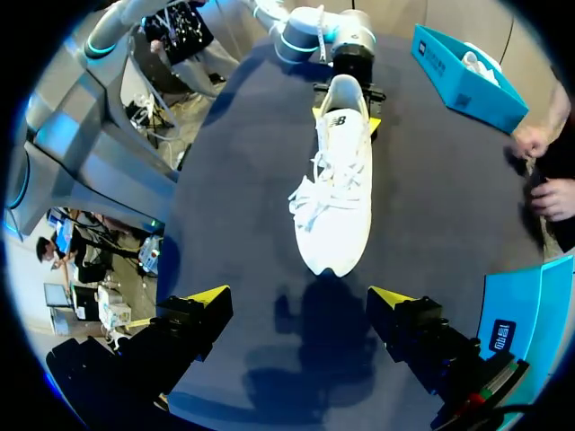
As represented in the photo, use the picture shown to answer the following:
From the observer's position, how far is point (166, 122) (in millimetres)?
1720

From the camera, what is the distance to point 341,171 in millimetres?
216

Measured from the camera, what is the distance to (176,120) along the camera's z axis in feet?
5.630

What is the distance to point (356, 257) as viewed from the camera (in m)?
0.215

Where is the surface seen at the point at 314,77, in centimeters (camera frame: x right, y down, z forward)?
(3.8, -37.7, 39.3)

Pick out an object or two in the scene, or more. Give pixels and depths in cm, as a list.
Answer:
- shoe (338, 188): 21.3 cm

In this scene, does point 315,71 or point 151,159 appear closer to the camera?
point 315,71

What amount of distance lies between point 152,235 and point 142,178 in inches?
20.19

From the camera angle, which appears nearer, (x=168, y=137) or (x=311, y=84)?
(x=311, y=84)

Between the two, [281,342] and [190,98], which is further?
[190,98]

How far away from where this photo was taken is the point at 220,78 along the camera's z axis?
169.3 cm

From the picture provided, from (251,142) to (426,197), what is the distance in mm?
347

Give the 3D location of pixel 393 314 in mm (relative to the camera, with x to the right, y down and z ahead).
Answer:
(43, 43, 72)

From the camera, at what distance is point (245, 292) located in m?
0.274

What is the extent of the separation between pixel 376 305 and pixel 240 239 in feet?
0.835

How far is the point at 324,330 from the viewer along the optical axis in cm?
24.0

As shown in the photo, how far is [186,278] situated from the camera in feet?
0.975

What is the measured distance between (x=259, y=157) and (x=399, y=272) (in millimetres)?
313
